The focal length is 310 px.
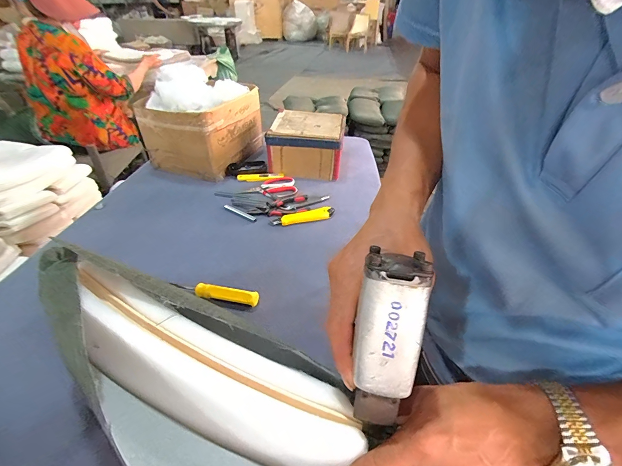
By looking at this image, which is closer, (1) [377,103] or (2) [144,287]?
(2) [144,287]

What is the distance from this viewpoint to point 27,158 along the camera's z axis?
1191 mm

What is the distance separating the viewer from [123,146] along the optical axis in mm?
1921

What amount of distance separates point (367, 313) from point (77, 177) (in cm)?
159.0

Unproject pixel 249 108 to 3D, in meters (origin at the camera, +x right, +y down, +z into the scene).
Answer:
(-0.189, -0.382, 0.946)

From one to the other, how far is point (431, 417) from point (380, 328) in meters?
0.082

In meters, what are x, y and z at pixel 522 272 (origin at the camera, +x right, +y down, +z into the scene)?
(0.163, 0.031, 0.239)

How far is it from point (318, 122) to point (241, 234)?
0.440 meters

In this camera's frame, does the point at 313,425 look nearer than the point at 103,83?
Yes

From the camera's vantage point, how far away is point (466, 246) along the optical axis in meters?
0.269

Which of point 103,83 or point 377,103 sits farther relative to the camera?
point 377,103

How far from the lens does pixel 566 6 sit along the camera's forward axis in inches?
5.77

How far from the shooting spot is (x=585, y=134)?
156mm

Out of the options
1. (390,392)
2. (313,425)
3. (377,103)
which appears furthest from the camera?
(377,103)

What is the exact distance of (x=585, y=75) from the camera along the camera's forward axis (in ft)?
0.497

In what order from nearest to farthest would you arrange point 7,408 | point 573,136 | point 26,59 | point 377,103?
point 573,136, point 7,408, point 26,59, point 377,103

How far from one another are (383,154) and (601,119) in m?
2.062

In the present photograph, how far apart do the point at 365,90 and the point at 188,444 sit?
2.664 m

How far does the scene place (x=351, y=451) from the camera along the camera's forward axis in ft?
0.714

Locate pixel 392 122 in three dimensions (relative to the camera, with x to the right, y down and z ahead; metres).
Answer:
(0.578, -0.778, 2.183)

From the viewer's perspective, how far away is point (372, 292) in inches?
7.63

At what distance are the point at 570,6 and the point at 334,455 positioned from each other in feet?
0.968

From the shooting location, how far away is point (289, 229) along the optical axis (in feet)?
2.379
